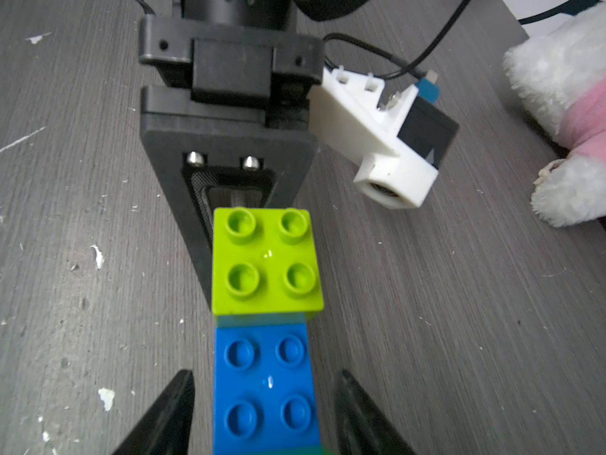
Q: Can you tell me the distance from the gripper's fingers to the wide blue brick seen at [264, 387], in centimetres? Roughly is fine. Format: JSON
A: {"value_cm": 2}
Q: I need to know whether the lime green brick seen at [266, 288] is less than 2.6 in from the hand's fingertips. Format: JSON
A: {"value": true}
